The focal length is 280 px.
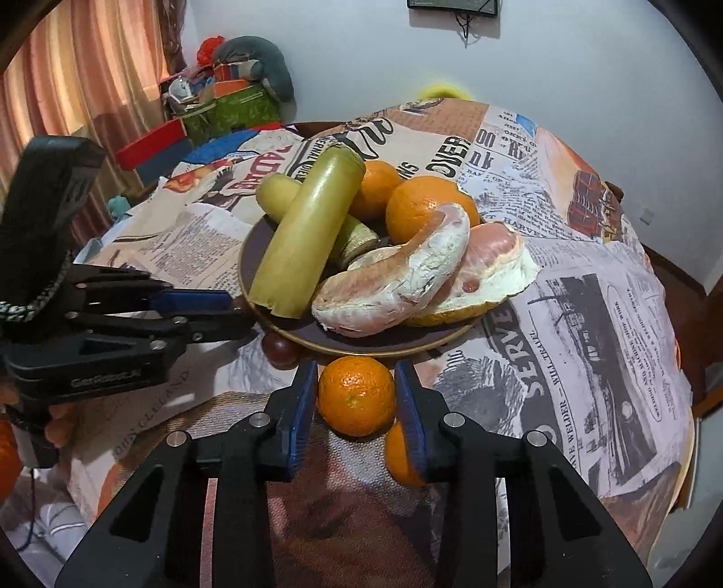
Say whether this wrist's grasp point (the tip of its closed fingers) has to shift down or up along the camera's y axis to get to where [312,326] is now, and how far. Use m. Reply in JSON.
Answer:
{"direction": "up", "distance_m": 0.022}

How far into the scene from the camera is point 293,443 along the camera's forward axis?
0.235 feet

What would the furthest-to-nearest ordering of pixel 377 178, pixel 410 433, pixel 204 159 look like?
1. pixel 204 159
2. pixel 377 178
3. pixel 410 433

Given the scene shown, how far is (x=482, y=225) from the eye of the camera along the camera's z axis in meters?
0.156

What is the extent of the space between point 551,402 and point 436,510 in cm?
8.6

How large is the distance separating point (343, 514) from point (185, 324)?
11.8cm

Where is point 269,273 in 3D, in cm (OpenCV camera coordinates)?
(-4.4, -1.4, 14.2)

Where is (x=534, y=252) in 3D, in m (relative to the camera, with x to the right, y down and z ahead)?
(0.152, -0.040, 0.197)

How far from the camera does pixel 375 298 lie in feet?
0.429

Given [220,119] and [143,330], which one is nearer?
[143,330]

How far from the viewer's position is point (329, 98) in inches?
50.24

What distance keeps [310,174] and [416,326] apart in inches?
4.35

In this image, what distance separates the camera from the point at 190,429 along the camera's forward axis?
0.122 m

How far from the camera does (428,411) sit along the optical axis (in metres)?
0.085

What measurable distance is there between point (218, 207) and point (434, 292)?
23.5 cm

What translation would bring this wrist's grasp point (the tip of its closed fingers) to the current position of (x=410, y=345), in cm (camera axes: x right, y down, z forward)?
(2.8, -1.3, 1.3)

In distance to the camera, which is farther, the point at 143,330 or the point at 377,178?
the point at 377,178

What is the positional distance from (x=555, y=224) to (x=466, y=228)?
0.199 metres

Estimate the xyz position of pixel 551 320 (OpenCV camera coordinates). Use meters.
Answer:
(0.138, 0.014, 0.159)

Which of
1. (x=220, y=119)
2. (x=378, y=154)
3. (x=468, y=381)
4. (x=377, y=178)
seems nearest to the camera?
(x=468, y=381)

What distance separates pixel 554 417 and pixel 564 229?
0.218 metres

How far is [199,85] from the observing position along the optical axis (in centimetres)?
111.8

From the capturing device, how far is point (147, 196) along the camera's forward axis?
30.05 inches

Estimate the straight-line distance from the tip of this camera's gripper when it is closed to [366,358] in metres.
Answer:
0.013

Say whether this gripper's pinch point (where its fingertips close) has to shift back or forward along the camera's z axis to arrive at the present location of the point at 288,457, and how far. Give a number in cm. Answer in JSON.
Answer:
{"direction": "back", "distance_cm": 6.2}

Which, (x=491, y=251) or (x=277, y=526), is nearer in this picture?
(x=277, y=526)

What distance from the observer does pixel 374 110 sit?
1242 millimetres
